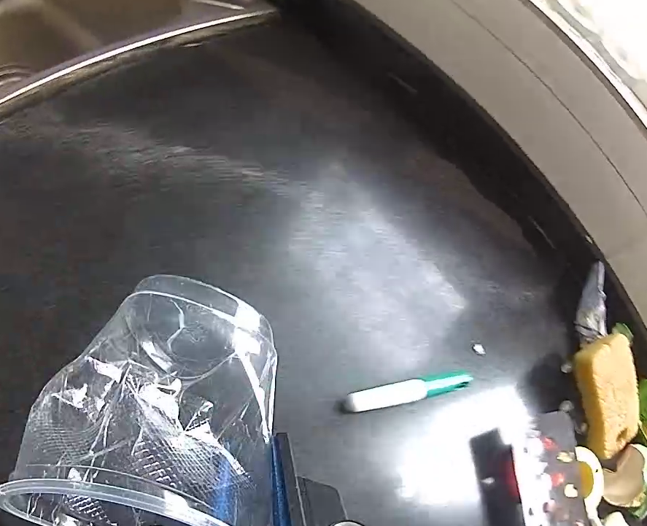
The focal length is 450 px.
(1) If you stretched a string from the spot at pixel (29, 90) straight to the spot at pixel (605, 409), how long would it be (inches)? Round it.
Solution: 20 in
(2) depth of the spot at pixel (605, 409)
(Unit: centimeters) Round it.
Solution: 31 cm
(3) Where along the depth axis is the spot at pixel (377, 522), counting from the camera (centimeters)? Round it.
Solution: 22 cm
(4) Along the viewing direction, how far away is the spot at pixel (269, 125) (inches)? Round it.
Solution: 13 in
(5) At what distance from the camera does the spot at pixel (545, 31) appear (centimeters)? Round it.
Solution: 35 cm
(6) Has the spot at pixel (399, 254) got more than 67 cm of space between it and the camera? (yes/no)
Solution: no
